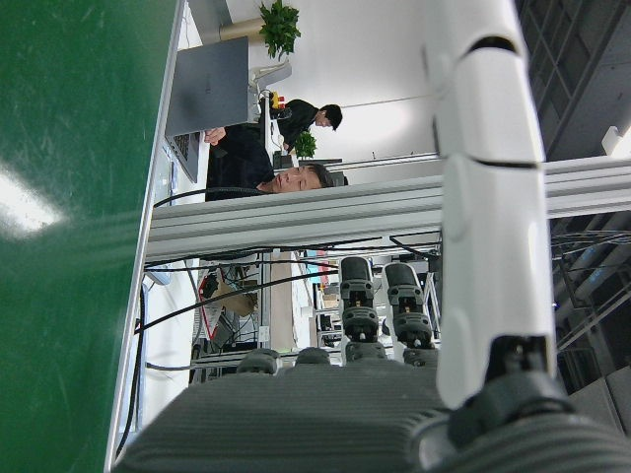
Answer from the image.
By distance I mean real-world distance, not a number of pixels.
- What's the length of the vector from point (196, 188) to point (534, 268)? No need to be exact.
- 1.3 m
- Which of these is closer to the viewer: point (83, 314) or point (222, 72)?
- Point (83, 314)
- Depth comparison between point (434, 215) and point (194, 101): which is farther?
- Point (194, 101)
